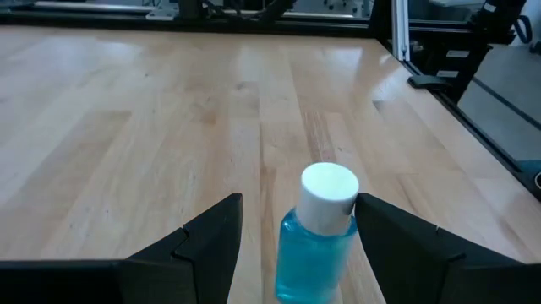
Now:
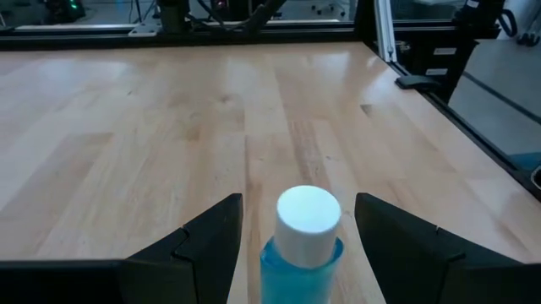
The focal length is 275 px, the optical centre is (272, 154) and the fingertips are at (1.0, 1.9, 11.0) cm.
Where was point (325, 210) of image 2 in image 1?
[345, 182]
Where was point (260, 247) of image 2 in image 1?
[275, 223]
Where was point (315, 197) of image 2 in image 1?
[337, 172]
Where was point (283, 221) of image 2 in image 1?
[305, 188]
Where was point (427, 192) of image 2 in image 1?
[433, 187]
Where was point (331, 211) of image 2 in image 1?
[351, 184]
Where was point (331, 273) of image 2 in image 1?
[345, 247]
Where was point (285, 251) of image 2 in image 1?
[305, 217]
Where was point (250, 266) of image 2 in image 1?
[264, 243]
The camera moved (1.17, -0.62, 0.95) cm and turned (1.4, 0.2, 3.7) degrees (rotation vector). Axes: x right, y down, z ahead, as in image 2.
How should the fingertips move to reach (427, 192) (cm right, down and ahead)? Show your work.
Same point in image 1: (433, 187)
Lens distortion: small, but the point shifts too little to triangulate reliably
Estimated depth ≈ 22.2 cm
Right of the camera = (x - centre x) * depth / focal length = (427 - 272) * 22.2 / 275 = 12.5 cm
Down from the camera = (y - centre y) * depth / focal length = (192 - 154) * 22.2 / 275 = 3.1 cm
Offset = (right, down, depth) - fingertips = (12.5, 3.1, 22.2) - (1.0, 1.9, 11.0) = (11.5, 1.2, 11.2) cm
Between the fingers? no
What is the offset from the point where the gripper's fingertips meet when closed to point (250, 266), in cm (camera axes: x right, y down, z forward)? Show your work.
Same point in image 1: (264, 243)
Lens distortion: small
Without the rotation = (264, 243) rotated by (-1.4, -0.2, -3.7) degrees = (269, 251)
Shift in x = 269 - 250 = 19 px
Pixels from centre = 269 - 272 = -3 px
Depth = (focal length * move right - pixels from centre * move ahead) / shift = (275 * 1.17 - (-3) * 0.95) / 19 = (321.75 - (-2.85)) / 19 = 324.6 / 19 = 17.1 cm
Right of the camera = (x - centre x) * depth / focal length = (250 - 272) * 17.1 / 275 = -1.4 cm
Down from the camera = (y - centre y) * depth / focal length = (266 - 154) * 17.1 / 275 = 7.0 cm
Offset = (right, down, depth) - fingertips = (-1.4, 7.0, 17.1) - (1.0, 1.9, 11.0) = (-2.4, 5.1, 6.1) cm
Between the fingers? no
